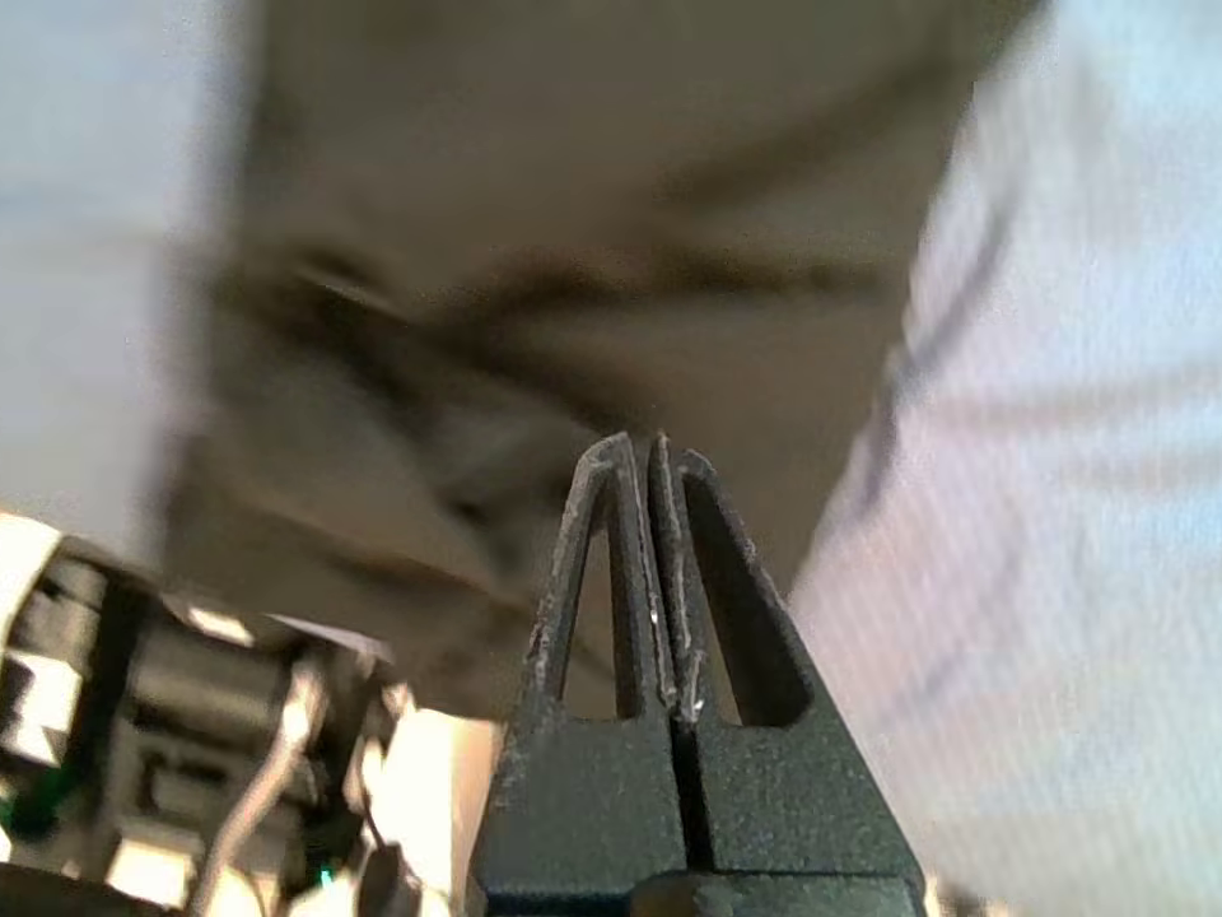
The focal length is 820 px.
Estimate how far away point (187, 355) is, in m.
0.263
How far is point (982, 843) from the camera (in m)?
0.326
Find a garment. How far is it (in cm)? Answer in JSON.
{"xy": [1094, 577], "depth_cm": 29.7}
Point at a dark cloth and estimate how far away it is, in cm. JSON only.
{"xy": [578, 220], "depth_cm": 21.7}
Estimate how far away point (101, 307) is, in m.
0.265
